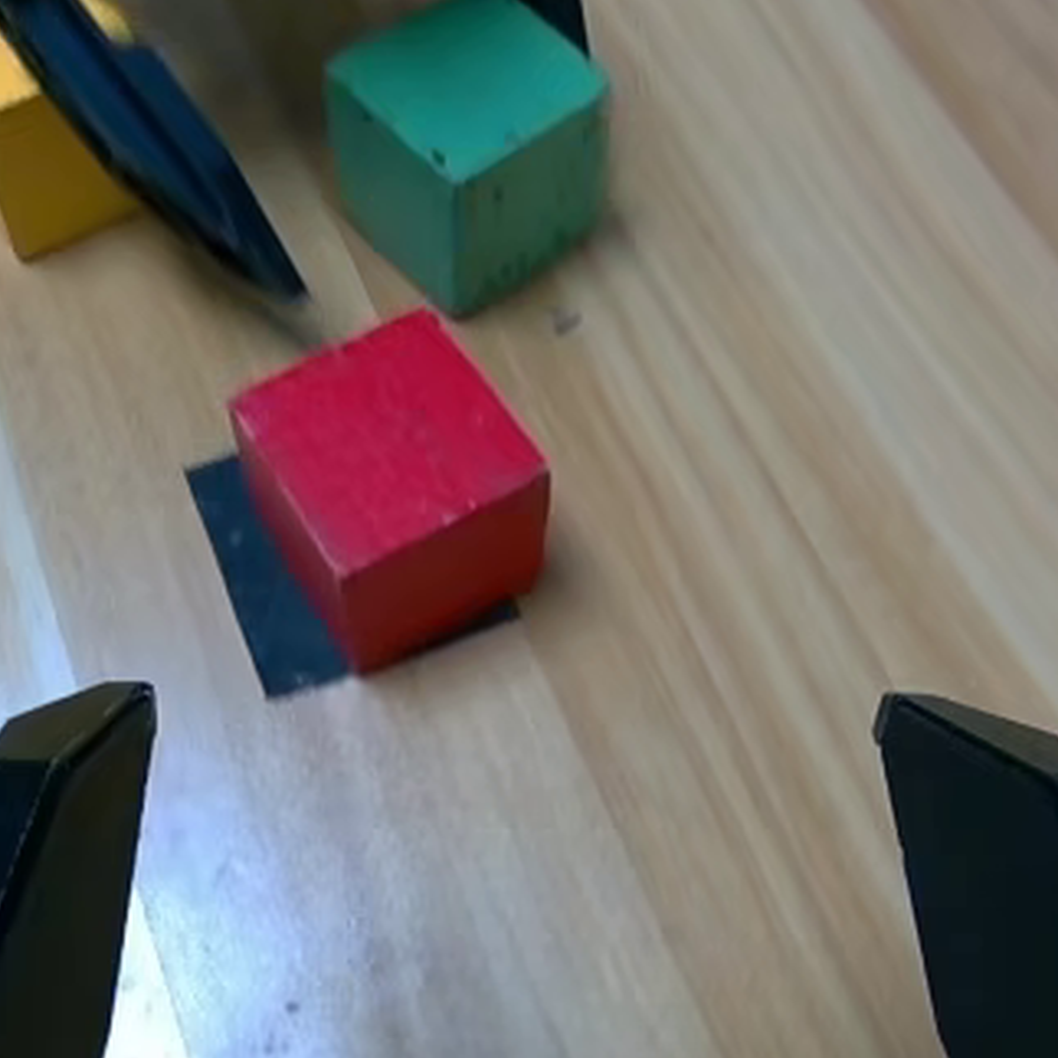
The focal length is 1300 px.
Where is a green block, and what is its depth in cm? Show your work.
Location: (466, 113)
Endpoints: (357, 225), (585, 54)
Apparent size = sqrt((585 - 357)**2 + (225 - 54)**2) = 285 px
Physical size ~ 5.7 cm
Depth = focal length * physical size / apparent size = 1300 * 5.7 / 285 = 26.0 cm
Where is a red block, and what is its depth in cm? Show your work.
Location: (401, 483)
Endpoints: (330, 350), (472, 616)
Apparent size = sqrt((472 - 330)**2 + (616 - 350)**2) = 302 px
Physical size ~ 5.3 cm
Depth = focal length * physical size / apparent size = 1300 * 5.3 / 302 = 22.8 cm
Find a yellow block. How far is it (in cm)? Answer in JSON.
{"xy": [50, 188], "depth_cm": 26.8}
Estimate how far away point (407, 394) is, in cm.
21.7
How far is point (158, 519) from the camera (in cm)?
25.3
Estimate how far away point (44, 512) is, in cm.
25.4
